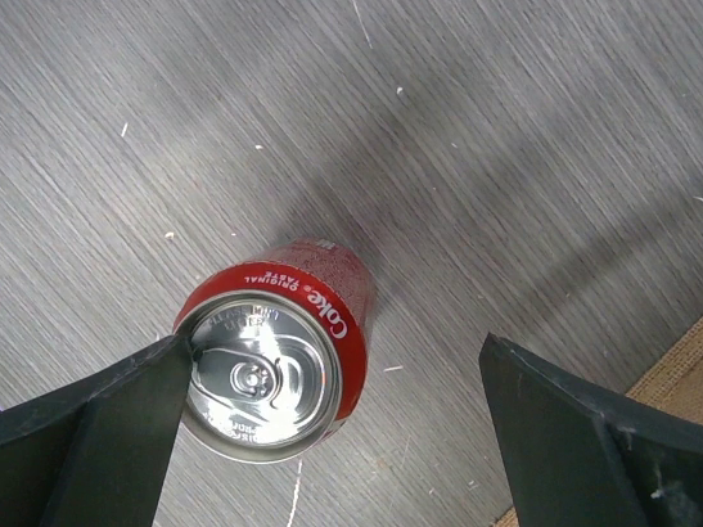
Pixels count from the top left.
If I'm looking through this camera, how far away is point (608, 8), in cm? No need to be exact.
Approximately 23 centimeters.
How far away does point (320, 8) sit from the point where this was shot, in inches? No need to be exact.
Maybe 9 inches.
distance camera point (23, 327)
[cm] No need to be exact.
That's 27 centimeters.
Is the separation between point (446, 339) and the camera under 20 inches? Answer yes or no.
yes
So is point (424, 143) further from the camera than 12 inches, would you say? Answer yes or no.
no
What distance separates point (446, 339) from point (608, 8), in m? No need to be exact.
Just about 0.17 meters.
